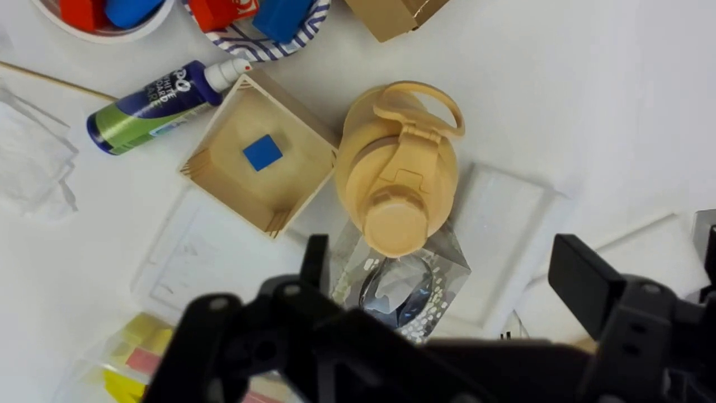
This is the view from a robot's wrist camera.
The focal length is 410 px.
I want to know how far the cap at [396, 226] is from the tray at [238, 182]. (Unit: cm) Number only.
28.7
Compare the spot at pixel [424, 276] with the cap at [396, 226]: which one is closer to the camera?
cap at [396, 226]
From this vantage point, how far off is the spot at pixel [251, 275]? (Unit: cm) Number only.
53.4
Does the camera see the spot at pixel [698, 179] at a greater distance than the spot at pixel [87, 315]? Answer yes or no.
No.
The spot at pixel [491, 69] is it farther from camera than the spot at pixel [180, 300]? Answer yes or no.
No.
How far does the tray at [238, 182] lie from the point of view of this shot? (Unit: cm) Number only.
48.5
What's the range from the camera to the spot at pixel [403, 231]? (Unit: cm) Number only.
25.7
